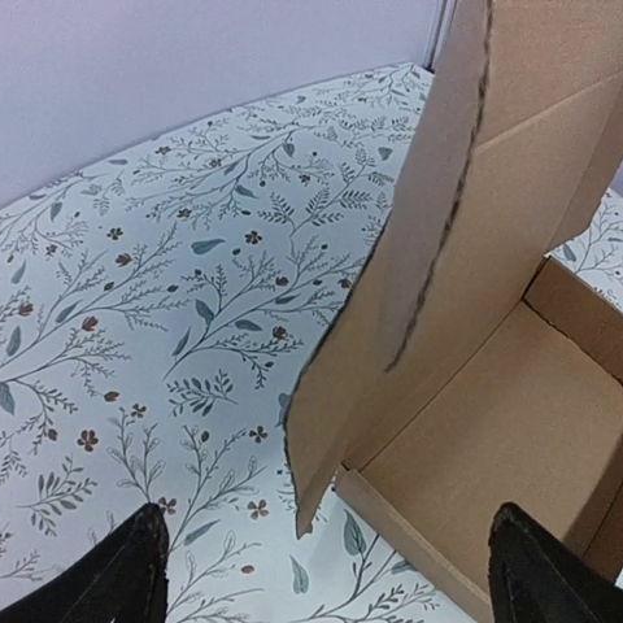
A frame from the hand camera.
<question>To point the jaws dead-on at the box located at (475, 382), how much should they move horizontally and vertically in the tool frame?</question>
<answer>11.9 centimetres to the right; 11.5 centimetres down</answer>
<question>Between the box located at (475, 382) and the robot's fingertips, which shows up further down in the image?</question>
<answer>the robot's fingertips</answer>
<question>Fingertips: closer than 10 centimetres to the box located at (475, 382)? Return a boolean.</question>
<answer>false</answer>
